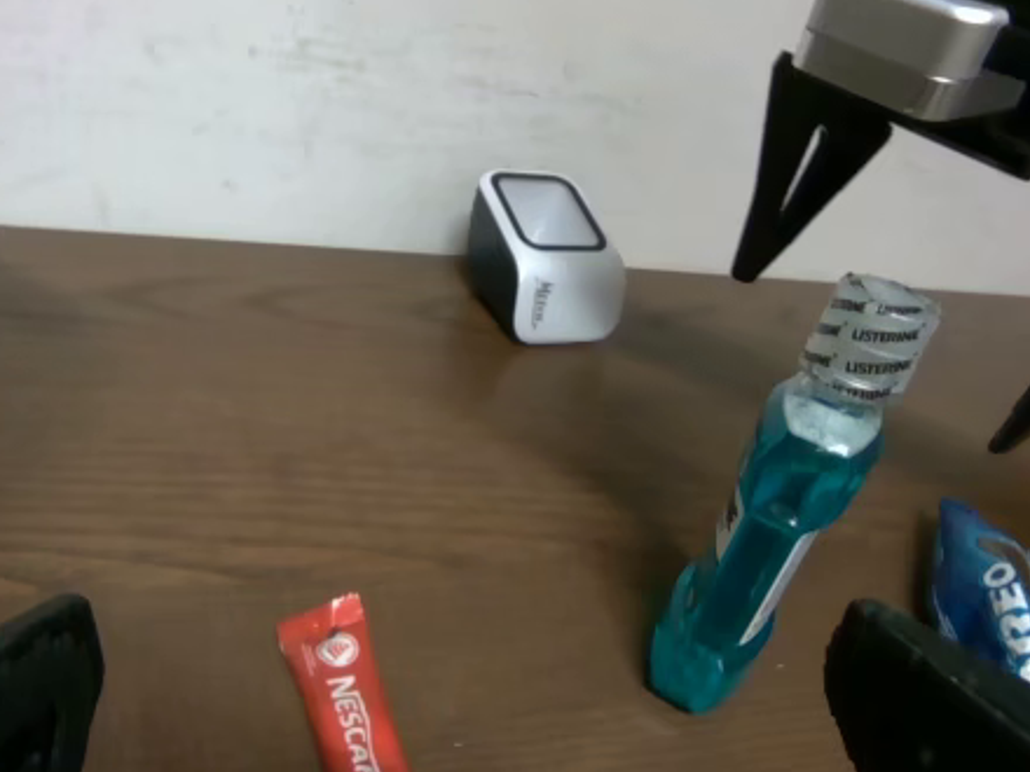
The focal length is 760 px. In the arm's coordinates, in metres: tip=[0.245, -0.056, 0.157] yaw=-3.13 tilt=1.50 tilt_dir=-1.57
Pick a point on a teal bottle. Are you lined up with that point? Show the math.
Teal bottle: at (811, 459)
Where the gripper would land, going straight down: below the picture
Offset right in the picture ≈ 0.125 m
Offset up in the picture ≈ 0.133 m
Picture right, in the arm's axes = (cos(yaw), sin(yaw)) = (cos(-3.13), sin(-3.13)) = (-1.000, -0.012)
Picture up, in the arm's axes = (-sin(yaw), cos(yaw)) = (0.012, -1.000)
Move = offset right × picture right + offset up × picture up = 0.125 × (-1.000, -0.012) + 0.133 × (0.012, -1.000) = (-0.123, -0.135) m
New position = tip + move = (0.245, -0.056) + (-0.123, -0.135) = (0.122, -0.191) m
Distance to move = √((-0.123)² + (-0.135)²) = 0.183 m
Lined up (within 0.02 m)? 0.183 ≥ 0.02, so no
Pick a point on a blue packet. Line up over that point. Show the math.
Blue packet: at (993, 576)
Where the gripper would land, going straight down: below the picture
Offset right in the picture ≈ 0.263 m
Offset up in the picture ≈ 0.179 m
Picture right, in the arm's axes = (cos(yaw), sin(yaw)) = (cos(-3.13), sin(-3.13)) = (-1.000, -0.012)
Picture up, in the arm's axes = (-sin(yaw), cos(yaw)) = (0.012, -1.000)
Move = offset right × picture right + offset up × picture up = 0.263 × (-1.000, -0.012) + 0.179 × (0.012, -1.000) = (-0.261, -0.182) m
New position = tip + move = (0.245, -0.056) + (-0.261, -0.182) = (-0.016, -0.238) m
Distance to move = √((-0.261)² + (-0.182)²) = 0.318 m
Already lined up (within 0.02 m)? 0.318 ≥ 0.02, so no
